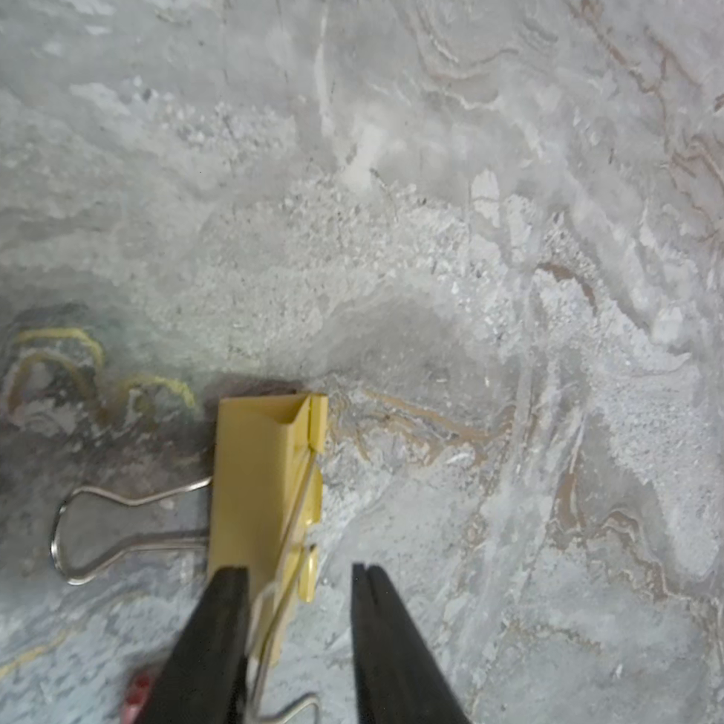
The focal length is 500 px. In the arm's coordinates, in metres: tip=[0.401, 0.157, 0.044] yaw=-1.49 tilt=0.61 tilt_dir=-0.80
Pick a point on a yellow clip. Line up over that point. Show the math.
Yellow clip: at (271, 433)
Where the gripper would land: (282, 560)
Offset right in the picture ≈ -0.002 m
Offset up in the picture ≈ 0.025 m
Picture right, in the arm's axes = (cos(yaw), sin(yaw)) = (cos(-1.49), sin(-1.49)) = (0.081, -0.997)
Picture up, in the arm's axes = (-sin(yaw), cos(yaw)) = (0.997, 0.081)
Move = offset right × picture right + offset up × picture up = -0.002 × (0.081, -0.997) + 0.025 × (0.997, 0.081) = (0.025, 0.004) m
New position = tip + move = (0.401, 0.157) + (0.025, 0.004) = (0.426, 0.161) m
Distance to move = √(0.025² + 0.004²) = 0.025 m
Already lined up (within 0.02 m)? 0.025 ≥ 0.02, so no
